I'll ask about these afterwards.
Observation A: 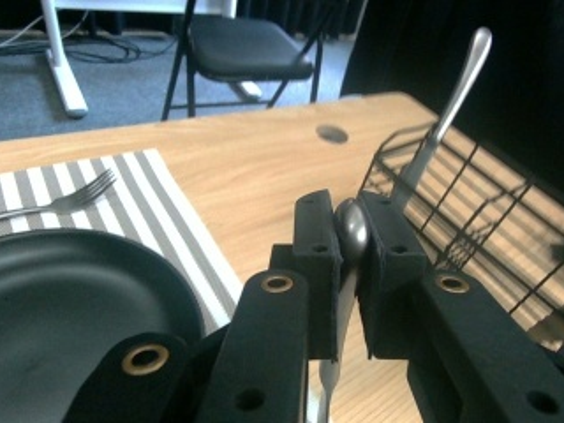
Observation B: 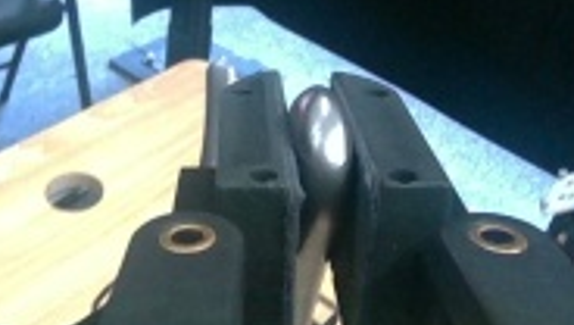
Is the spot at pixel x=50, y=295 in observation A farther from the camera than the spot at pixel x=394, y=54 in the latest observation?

no

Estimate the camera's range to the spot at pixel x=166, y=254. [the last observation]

6.8 cm

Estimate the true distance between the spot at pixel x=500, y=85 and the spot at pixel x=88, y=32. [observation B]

113.0 cm

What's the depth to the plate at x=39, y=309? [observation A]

28.7 cm

